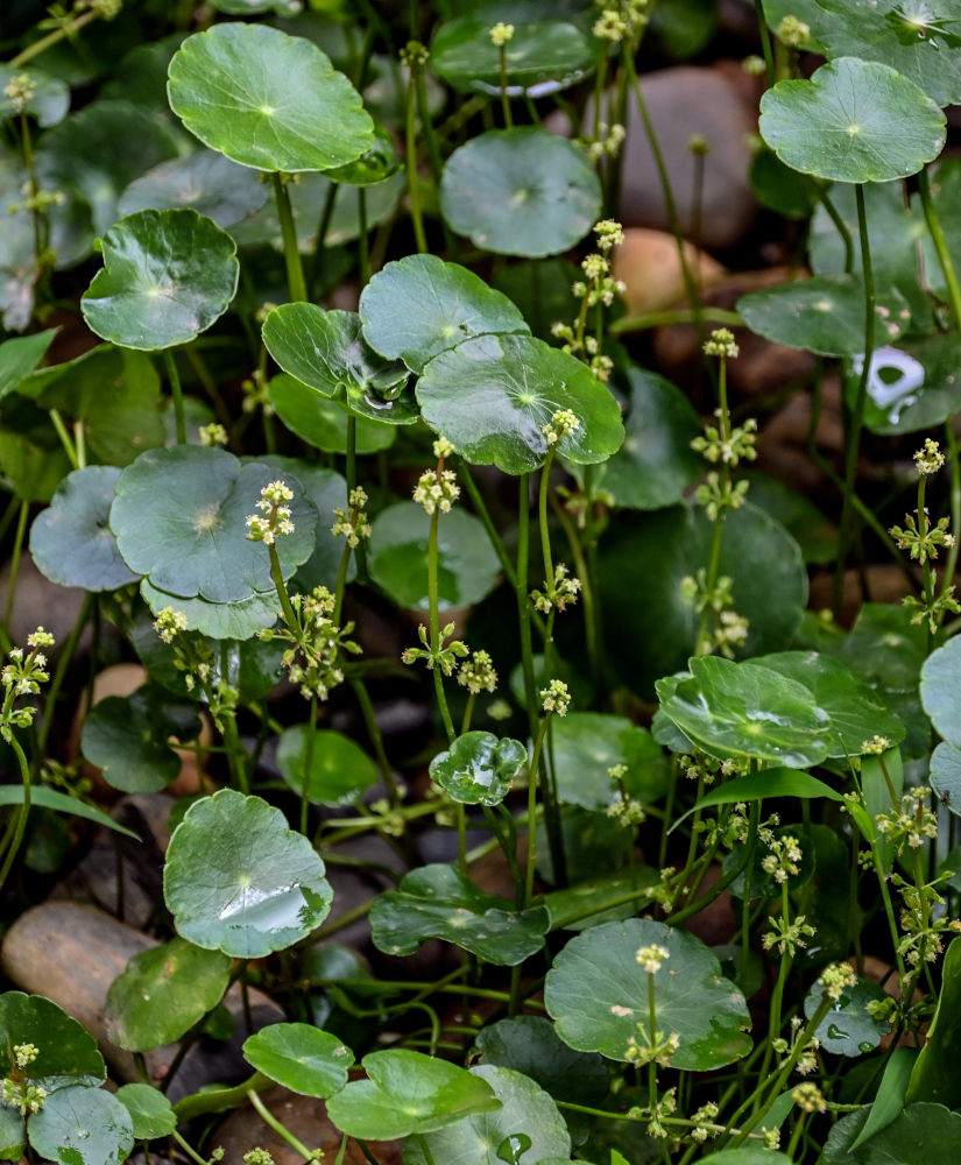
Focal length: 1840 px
> Work out how far the glossy leaf at (621, 995) is from the camera's viewpoint. Reply in plain English.
The camera is 38.5 centimeters from the glossy leaf at (621, 995).
> will need to grip the round green leaf at (680, 556), how wide is it
Reply in plain English.
Roughly 5.4 centimeters.
> Camera-to-rock at (673, 131) range? Reply in plain English.
Looks like 60.4 centimeters.
> Which is further off, the round green leaf at (680, 556) or the flower cluster at (313, 644)? Reply in plain English.
The round green leaf, I'd say.
> So how far away from us is the green stem at (856, 410) in this picture? Reply in plain English.
Depth: 46.3 centimeters.
